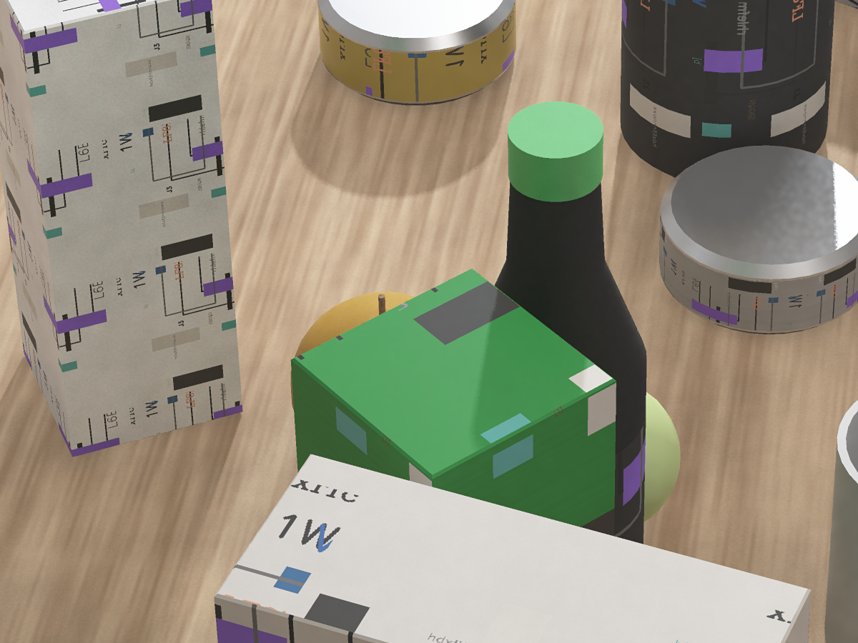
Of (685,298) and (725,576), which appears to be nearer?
(725,576)

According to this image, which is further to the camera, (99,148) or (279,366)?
(279,366)

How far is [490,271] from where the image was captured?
1.429 meters

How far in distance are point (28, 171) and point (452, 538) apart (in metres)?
0.340

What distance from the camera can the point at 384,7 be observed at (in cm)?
151.3

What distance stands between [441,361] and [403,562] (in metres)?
0.106

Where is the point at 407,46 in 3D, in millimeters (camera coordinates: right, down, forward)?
(-9, -115, 1495)

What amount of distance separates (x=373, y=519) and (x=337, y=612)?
1.53 inches

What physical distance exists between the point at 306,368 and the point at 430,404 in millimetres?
42

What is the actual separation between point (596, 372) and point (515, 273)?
2.90 inches

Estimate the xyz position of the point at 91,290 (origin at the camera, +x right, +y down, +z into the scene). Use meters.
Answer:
(-0.123, -0.011, 1.301)

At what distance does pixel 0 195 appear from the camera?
1475 millimetres

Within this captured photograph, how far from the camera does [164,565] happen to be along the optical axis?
4.266 feet

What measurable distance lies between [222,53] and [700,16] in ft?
0.796

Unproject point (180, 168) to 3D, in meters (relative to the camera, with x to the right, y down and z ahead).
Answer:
(-0.090, -0.055, 1.283)

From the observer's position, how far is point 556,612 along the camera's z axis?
0.975 meters

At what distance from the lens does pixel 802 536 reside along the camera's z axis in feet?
4.279

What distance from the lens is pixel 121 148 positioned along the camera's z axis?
126.8cm

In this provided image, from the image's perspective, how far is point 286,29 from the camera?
1563mm

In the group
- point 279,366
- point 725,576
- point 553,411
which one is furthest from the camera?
point 279,366

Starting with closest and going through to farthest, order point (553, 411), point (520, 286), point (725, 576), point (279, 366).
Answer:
point (725, 576) → point (553, 411) → point (520, 286) → point (279, 366)

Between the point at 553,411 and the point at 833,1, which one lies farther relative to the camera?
the point at 833,1

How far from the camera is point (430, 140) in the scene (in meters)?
1.498
